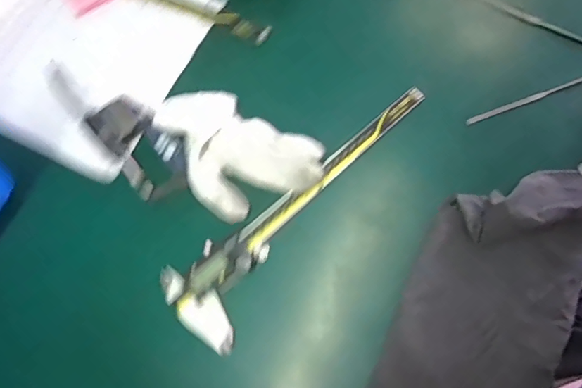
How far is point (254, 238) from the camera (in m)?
0.412
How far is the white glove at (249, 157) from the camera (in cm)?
42.6
